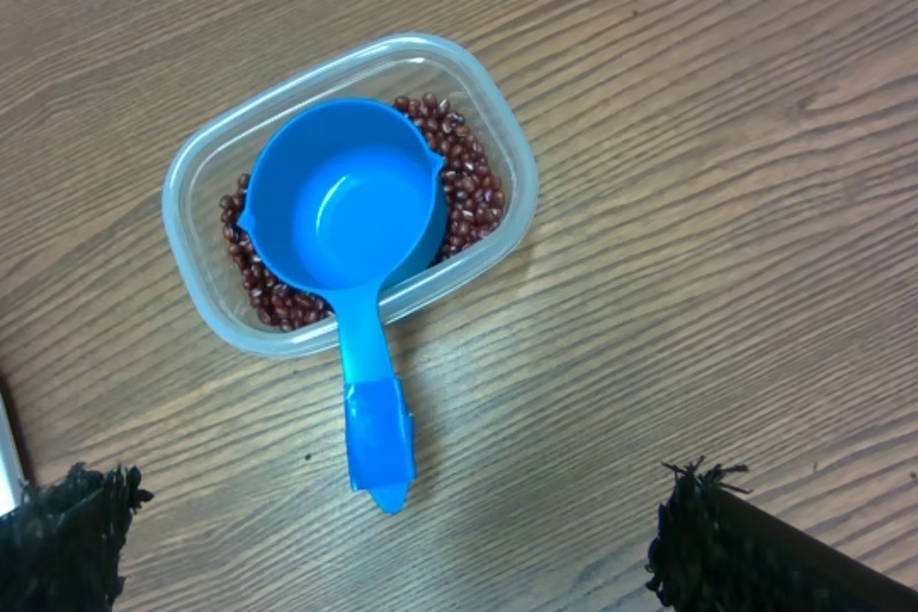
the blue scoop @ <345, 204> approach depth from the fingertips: 8.0 in
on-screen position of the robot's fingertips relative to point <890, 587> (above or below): Above
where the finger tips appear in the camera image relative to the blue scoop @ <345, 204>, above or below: Below
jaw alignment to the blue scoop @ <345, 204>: Left: 1.1 in; up: 0.0 in
